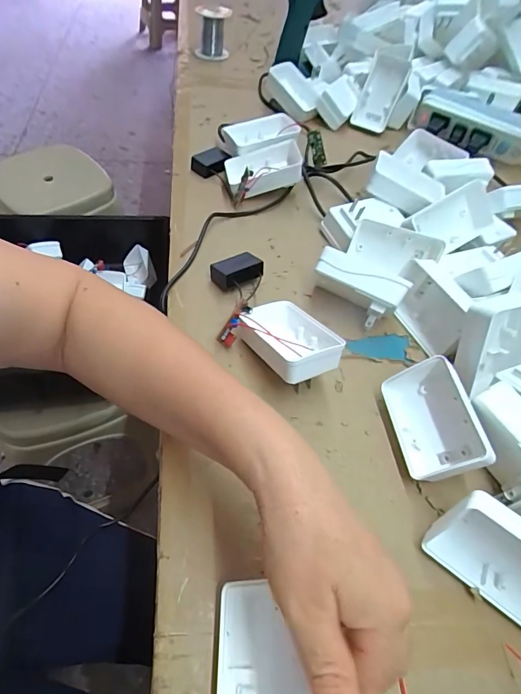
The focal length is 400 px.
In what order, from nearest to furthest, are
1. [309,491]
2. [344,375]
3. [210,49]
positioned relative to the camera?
[309,491]
[344,375]
[210,49]

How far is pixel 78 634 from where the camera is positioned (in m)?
0.353

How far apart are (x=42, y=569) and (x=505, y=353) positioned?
50.3 centimetres

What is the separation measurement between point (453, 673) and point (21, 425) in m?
0.645

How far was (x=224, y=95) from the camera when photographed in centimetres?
73.3

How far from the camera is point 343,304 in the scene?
44.6 centimetres

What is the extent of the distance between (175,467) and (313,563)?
15.4cm

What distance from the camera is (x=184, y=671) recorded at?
213mm

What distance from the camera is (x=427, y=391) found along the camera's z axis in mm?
356

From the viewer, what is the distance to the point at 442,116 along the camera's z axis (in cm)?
69.0

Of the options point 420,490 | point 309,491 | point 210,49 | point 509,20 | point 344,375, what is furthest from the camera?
point 210,49

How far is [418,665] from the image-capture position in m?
0.240

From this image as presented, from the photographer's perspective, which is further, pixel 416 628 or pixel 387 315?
pixel 387 315

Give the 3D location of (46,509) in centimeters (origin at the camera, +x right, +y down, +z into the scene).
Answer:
(-25.3, 19.3, 42.2)

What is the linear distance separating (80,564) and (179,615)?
0.236 metres

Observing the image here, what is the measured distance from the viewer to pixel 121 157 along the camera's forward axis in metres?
2.196

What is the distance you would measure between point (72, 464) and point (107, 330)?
3.176 ft

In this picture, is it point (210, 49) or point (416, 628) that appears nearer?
point (416, 628)

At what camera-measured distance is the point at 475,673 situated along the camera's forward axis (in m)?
0.244

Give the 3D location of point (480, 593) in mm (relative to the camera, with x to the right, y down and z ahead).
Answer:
(146, 168, 268)

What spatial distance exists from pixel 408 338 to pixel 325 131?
1.398 ft

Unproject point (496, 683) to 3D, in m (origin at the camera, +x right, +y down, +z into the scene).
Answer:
(0.145, 0.212, 0.242)

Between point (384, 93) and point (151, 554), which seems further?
point (384, 93)
